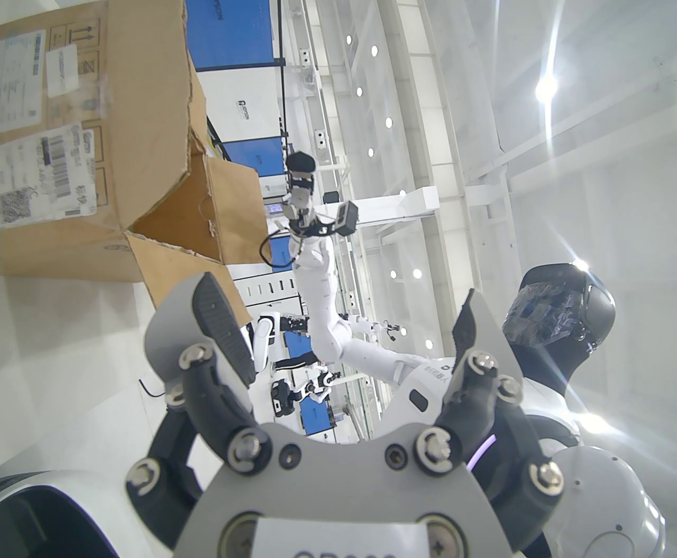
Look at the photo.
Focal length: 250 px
Operator: Range to the point at [555, 34], in m?
Robot: 2.74m
Operator: Estimate the real-world distance between the point at [513, 32] and the box at [131, 131]. I need it in m.
Robot: 5.25m
Operator: Estimate how far the point at [333, 143] lies from the point at [270, 285] in the physical scene. I need it in m.
Robot: 4.73m
Operator: How far from the camera would you say the box at [131, 131] is, in m?
Robot: 0.18m
Operator: does the point at [333, 143] sit closer to the lens than the point at [428, 101] does
Robot: no
Operator: How far is the point at [400, 205] to the point at [428, 101], in m?
Robot: 2.03m
